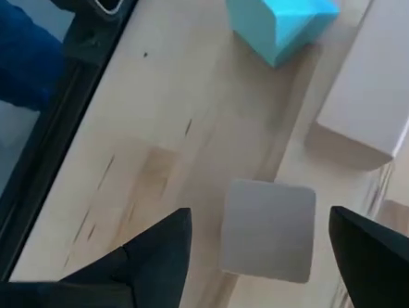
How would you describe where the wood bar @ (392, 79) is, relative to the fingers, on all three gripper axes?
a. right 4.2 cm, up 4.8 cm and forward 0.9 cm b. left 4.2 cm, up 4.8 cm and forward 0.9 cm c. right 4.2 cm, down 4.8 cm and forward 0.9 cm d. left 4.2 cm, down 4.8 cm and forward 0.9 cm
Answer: a
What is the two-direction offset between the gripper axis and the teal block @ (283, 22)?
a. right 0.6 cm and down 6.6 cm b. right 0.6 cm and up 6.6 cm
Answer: b
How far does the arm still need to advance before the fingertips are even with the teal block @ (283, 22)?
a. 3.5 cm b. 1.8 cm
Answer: b
